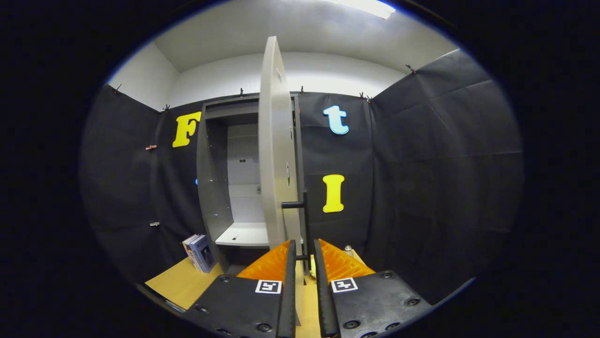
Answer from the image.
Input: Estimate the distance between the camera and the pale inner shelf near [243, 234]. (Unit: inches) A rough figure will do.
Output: About 22 in.
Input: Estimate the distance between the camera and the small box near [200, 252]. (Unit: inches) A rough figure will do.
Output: About 21 in.
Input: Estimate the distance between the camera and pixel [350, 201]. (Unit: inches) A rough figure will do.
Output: About 41 in.
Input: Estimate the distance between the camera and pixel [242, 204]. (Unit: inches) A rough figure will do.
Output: About 28 in.
